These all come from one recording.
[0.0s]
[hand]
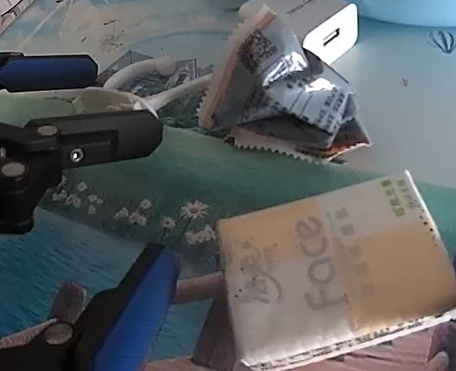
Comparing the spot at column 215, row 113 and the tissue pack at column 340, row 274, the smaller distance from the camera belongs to the tissue pack at column 340, row 274.
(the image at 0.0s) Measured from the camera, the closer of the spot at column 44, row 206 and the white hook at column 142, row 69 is the spot at column 44, row 206.
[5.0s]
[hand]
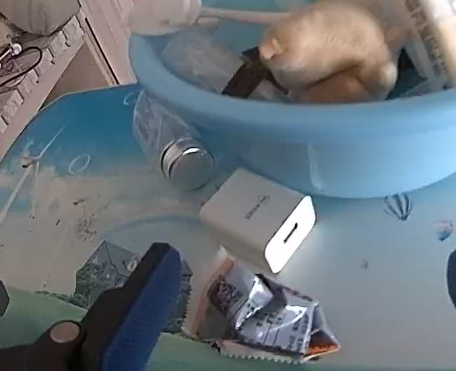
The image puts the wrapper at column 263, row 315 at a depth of 0.15 metres.
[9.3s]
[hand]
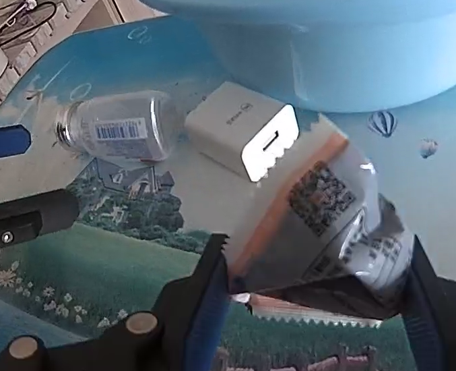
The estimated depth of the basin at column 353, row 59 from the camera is 0.16 metres.
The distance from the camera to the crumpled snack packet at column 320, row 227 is 0.10 metres.
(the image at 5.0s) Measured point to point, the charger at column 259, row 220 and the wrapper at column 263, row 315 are 0.05 metres apart.
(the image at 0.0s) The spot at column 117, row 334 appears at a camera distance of 0.08 metres.
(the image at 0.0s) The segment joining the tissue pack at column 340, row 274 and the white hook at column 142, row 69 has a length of 0.16 metres.
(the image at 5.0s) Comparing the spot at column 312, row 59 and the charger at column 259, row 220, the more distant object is the charger at column 259, row 220.
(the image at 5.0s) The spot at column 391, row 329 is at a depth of 0.16 metres.
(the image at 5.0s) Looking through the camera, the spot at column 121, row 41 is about 1.08 metres away.
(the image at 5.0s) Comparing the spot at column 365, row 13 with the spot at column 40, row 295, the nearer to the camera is the spot at column 365, row 13.
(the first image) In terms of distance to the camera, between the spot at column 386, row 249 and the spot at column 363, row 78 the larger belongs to the spot at column 363, row 78.
